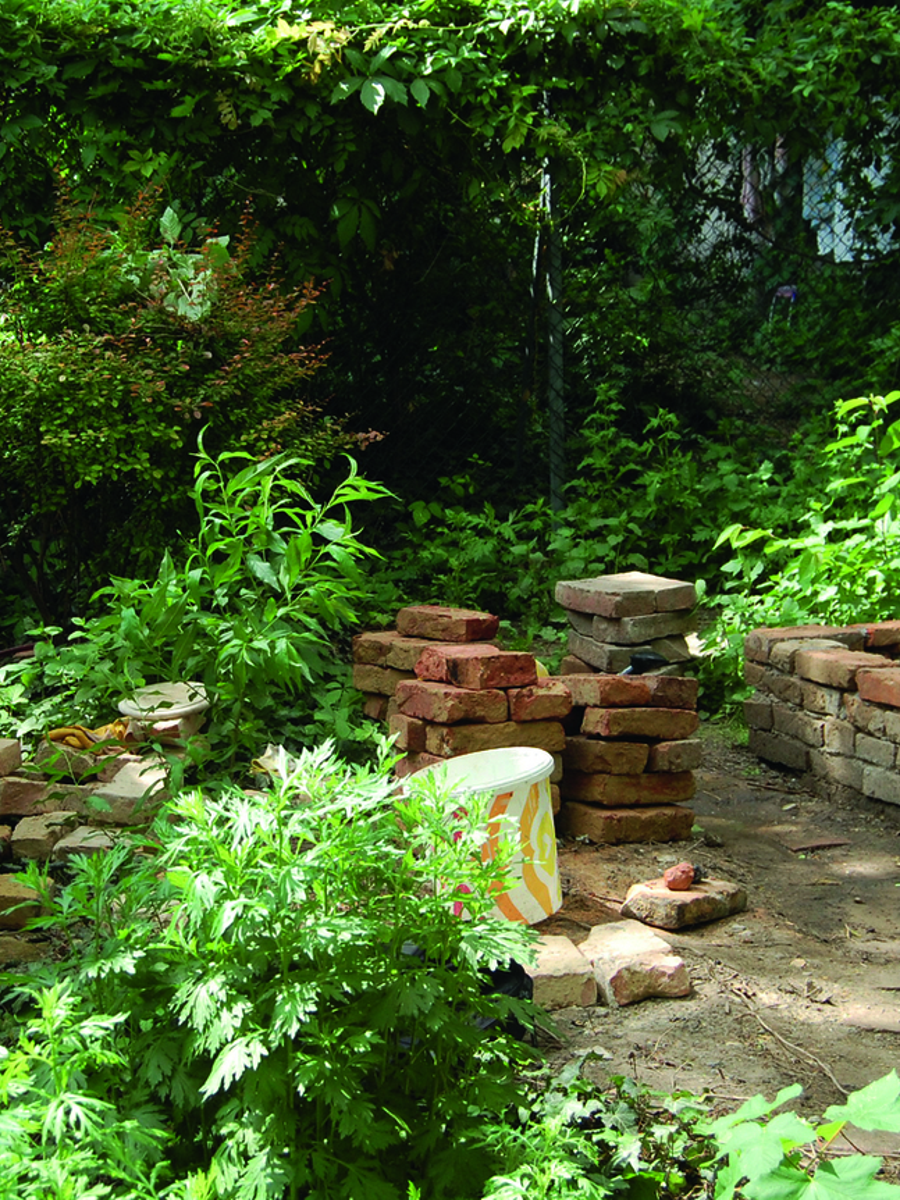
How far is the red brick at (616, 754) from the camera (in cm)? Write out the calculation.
Endpoints: (563, 757), (659, 767)
Actual size ≈ 29.4 cm
Size in pixels = √((659 - 563)² + (767 - 757)²) = 97 px
Focal length ≈ 1410 px
Distance from the camera = focal length · actual size / size in pixels = 1410 · 29.4 / 97 = 427.4 cm
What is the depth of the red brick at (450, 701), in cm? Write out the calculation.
Endpoints: (392, 697), (508, 710)
Actual size ≈ 34.4 cm
Size in pixels = √((508 - 392)² + (710 - 697)²) = 117 px
Distance from the camera = focal length · actual size / size in pixels = 1410 · 34.4 / 117 = 414.6 cm
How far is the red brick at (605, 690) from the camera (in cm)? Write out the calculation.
Endpoints: (568, 690), (652, 690)
Actual size ≈ 25.6 cm
Size in pixels = 652 - 568 = 84 px
Distance from the camera = focal length · actual size / size in pixels = 1410 · 25.6 / 84 = 429.7 cm
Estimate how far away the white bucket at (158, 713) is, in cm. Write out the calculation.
Endpoints: (117, 707), (209, 707)
Actual size ≈ 29.0 cm
Size in pixels = 209 - 117 = 92 px
Distance from the camera = focal length · actual size / size in pixels = 1410 · 29.0 / 92 = 444.5 cm
